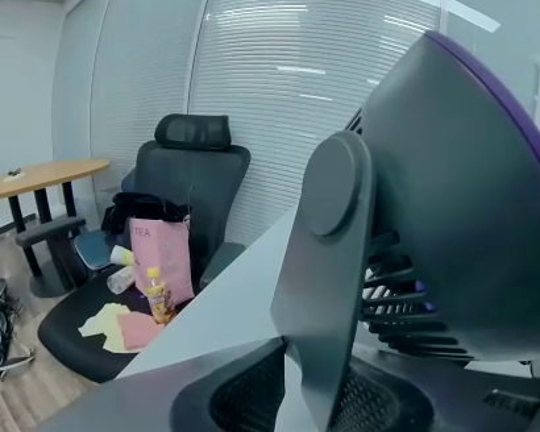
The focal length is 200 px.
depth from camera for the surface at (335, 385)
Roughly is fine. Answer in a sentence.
It's about 66 mm away.
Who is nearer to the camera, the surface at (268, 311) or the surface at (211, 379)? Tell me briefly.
the surface at (211, 379)
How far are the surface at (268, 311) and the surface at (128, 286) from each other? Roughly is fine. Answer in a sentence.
The distance is about 634 mm.
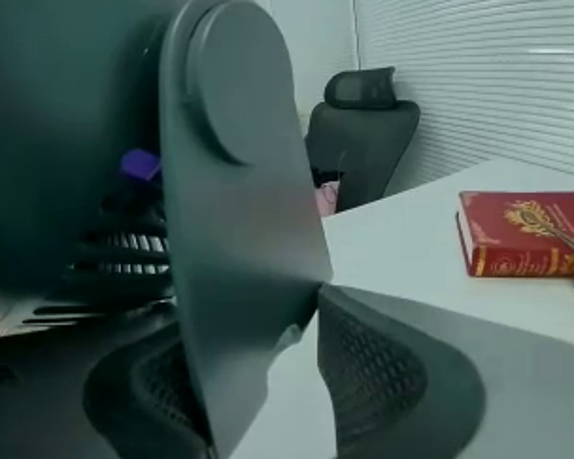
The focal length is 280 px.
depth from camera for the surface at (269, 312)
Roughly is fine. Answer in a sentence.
It's about 99 mm away.
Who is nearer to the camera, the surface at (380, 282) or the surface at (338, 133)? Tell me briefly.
the surface at (380, 282)
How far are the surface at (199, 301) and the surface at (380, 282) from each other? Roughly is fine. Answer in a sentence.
The distance is about 347 mm.
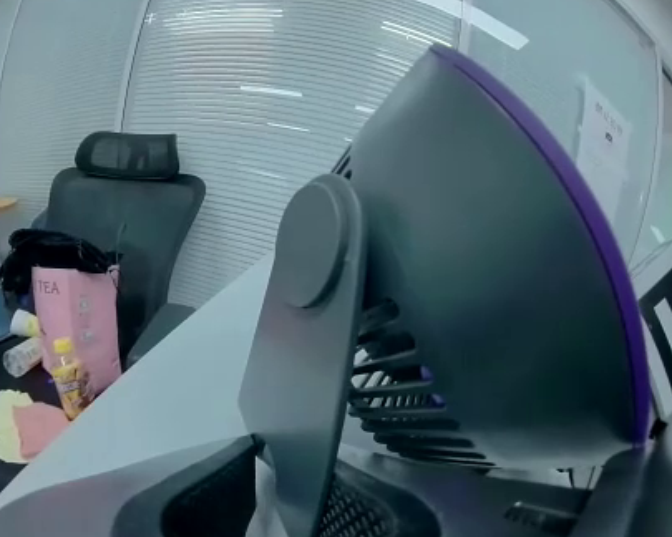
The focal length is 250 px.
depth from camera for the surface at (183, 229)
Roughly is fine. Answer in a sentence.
It's about 658 mm away.
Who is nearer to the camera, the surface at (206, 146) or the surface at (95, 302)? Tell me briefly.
the surface at (95, 302)
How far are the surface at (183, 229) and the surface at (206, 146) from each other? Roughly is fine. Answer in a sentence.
The distance is about 306 mm.
